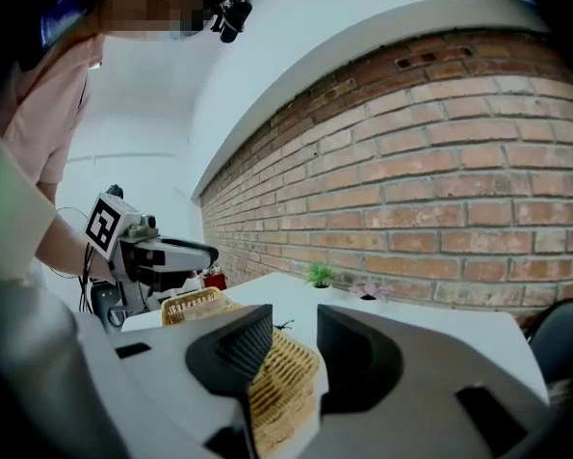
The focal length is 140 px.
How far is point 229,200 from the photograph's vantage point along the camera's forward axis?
1014 mm

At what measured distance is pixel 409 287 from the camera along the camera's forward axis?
10.58 inches

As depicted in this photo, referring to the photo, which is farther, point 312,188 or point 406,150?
point 312,188

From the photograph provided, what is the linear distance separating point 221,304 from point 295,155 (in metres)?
0.515

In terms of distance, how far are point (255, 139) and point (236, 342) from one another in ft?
2.737

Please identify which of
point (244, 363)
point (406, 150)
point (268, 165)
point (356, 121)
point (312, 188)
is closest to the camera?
point (244, 363)

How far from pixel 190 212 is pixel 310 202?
75.80 inches

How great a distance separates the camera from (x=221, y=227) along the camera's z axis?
1.196 m

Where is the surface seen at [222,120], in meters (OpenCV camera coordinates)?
(-0.359, -0.609, 0.673)

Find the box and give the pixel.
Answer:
[189, 304]

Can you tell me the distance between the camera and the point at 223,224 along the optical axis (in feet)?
3.763

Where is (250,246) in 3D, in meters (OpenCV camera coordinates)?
(-0.206, 0.097, 0.825)

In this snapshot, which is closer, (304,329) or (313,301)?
(304,329)

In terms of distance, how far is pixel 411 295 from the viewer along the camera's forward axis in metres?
0.264

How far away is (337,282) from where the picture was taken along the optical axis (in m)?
0.425

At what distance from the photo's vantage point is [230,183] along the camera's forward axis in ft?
3.201

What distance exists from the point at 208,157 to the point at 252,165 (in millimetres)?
427

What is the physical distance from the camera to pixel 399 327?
0.198ft
